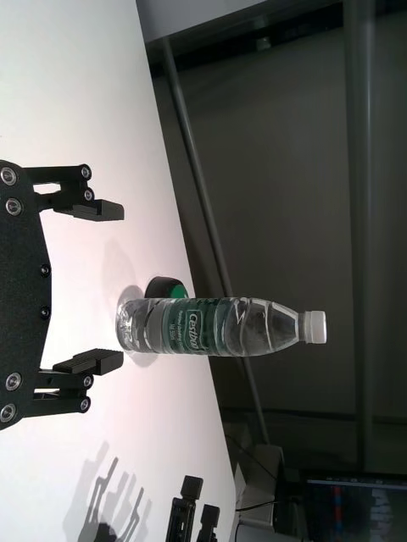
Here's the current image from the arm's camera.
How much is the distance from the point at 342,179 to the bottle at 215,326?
I'd say 68.9 cm.
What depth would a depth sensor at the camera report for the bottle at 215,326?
I'd estimate 33.9 cm.
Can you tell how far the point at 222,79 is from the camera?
It's about 82.6 cm away.
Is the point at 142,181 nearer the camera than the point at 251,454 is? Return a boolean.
true
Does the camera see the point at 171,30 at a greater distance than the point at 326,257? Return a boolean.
false
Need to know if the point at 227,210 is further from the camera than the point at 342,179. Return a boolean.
true
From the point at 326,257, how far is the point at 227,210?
The distance is about 32.6 cm.
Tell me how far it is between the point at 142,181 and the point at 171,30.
Estimated: 23.5 cm.
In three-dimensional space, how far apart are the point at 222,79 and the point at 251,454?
They're about 120.4 cm apart.
